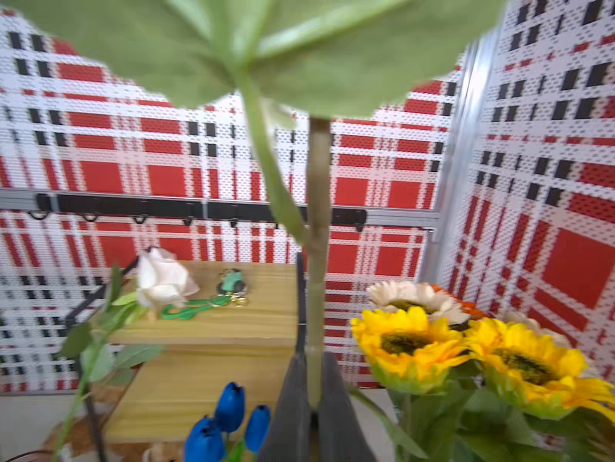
From the camera's viewpoint, the farther of the spot at [95, 347] and the spot at [190, 416] is the spot at [190, 416].
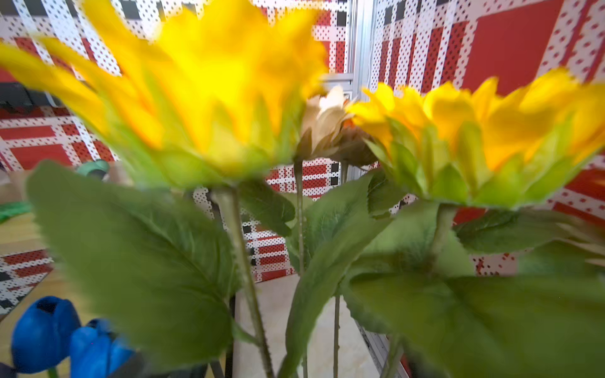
From the camera's viewpoint, the farther of the spot at [82, 130] and the spot at [486, 24] is the spot at [82, 130].
